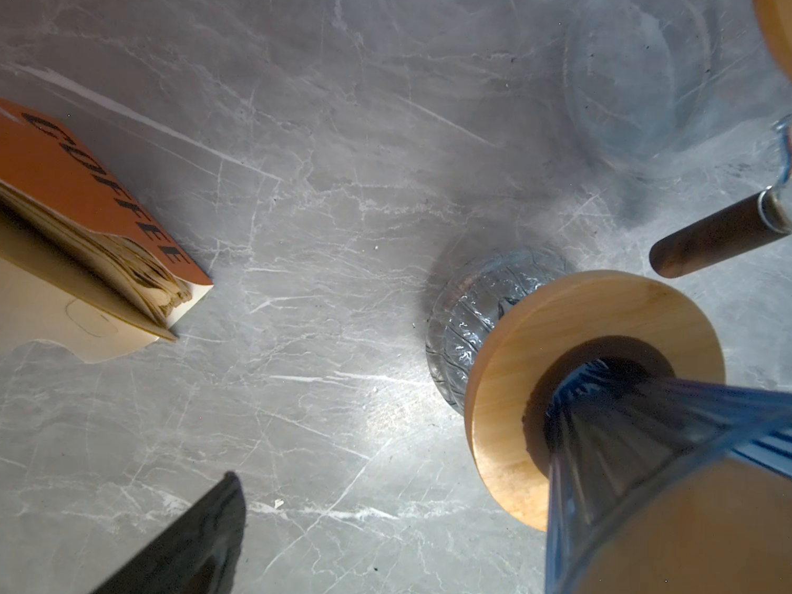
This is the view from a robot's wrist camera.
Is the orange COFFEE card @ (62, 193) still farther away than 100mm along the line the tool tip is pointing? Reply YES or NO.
NO.
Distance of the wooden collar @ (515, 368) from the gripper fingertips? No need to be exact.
About 53mm.
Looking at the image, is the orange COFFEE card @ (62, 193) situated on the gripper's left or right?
Left.
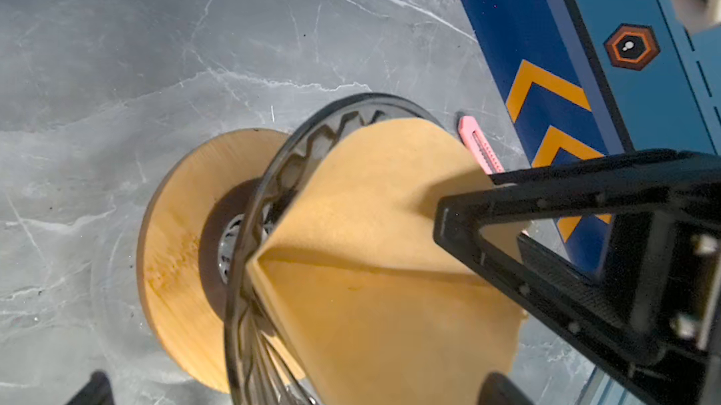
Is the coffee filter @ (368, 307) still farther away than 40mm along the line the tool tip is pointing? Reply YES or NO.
YES.
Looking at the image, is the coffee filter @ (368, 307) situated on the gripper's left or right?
Right.
